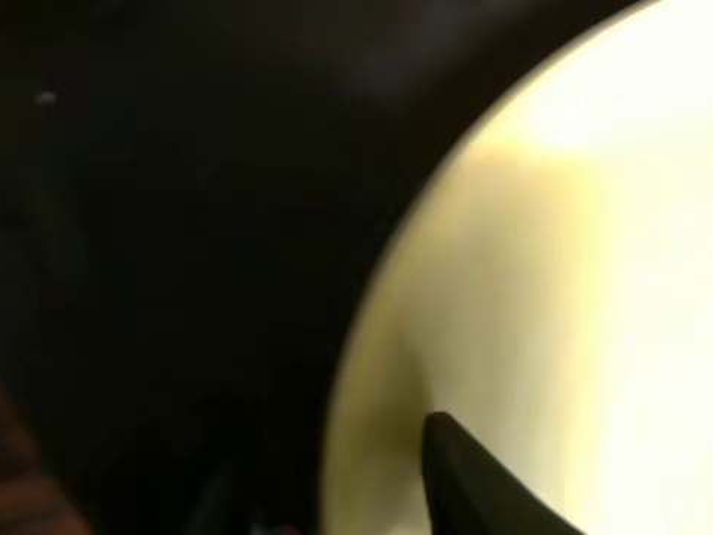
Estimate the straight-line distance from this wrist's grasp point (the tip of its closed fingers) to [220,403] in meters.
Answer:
0.022

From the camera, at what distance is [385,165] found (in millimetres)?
95

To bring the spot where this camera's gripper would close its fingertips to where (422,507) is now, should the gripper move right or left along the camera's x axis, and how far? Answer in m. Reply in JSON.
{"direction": "right", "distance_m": 0.019}

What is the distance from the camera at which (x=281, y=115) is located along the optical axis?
95 mm

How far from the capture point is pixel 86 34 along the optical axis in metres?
0.091

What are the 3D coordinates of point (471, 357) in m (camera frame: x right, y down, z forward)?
(0.022, 0.018, 0.096)

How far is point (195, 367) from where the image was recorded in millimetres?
95

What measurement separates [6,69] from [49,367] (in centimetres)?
6.0

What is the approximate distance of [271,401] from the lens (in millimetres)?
95

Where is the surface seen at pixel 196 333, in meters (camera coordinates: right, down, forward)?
(-0.032, 0.013, 0.095)

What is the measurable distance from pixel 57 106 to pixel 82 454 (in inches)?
2.75

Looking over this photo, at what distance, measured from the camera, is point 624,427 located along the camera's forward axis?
0.100 metres

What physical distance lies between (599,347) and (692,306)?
0.021 metres

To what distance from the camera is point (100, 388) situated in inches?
3.72

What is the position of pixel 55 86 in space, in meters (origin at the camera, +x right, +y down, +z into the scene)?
(-0.059, -0.035, 0.091)

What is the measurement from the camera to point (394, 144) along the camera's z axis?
9.5 cm

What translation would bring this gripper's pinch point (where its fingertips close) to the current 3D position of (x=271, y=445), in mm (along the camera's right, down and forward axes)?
(-11, 1, 0)

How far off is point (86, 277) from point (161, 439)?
36mm

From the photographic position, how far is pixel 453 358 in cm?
9.5

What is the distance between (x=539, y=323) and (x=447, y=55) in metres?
0.056

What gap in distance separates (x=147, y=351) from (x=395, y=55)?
0.253ft
